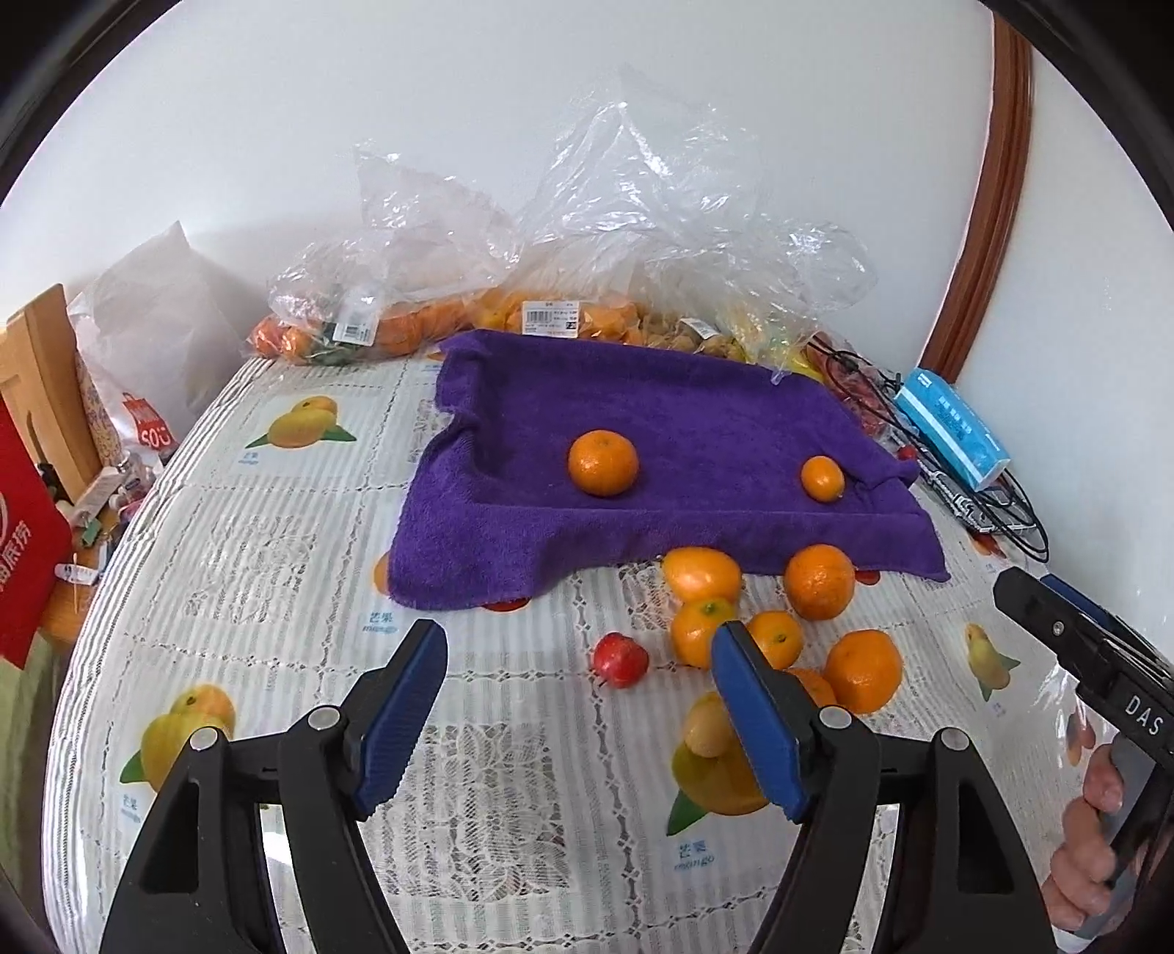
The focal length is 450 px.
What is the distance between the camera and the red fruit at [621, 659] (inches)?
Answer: 7.1 inches
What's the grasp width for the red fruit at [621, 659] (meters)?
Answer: 0.025 meters
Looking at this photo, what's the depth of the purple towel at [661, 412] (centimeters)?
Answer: 36.2 centimeters
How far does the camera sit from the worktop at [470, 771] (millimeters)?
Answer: 153 millimeters
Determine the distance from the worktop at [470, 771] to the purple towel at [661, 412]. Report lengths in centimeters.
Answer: 30.0 centimeters
